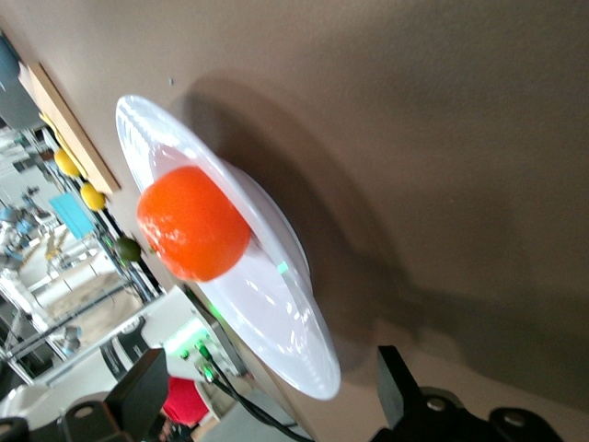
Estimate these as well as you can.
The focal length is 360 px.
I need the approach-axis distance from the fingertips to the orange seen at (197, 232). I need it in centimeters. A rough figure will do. 4 cm
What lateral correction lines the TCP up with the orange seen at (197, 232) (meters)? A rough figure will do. left: 0.05 m
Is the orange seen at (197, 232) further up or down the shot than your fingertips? up
